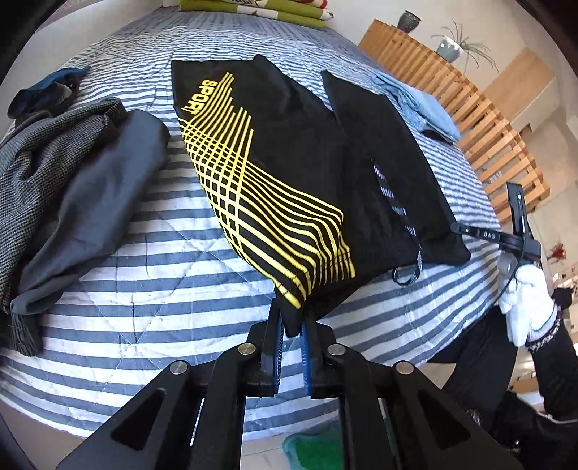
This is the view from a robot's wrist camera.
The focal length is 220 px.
For point (154, 253) versus point (378, 135), the deeper object is point (378, 135).
The distance between the camera and the bed at (145, 260) comes out to 17.3 centimeters.
Point (405, 244) appears at a camera distance of 26.8 centimeters.
Looking through the camera, point (397, 77) is about 86.8 centimeters away.
The depth of point (132, 345) is 14.2 centimeters.
The distance between the lens and point (267, 420) is 15.1 centimeters.
The image puts point (151, 194) at a depth of 20.0 centimeters.
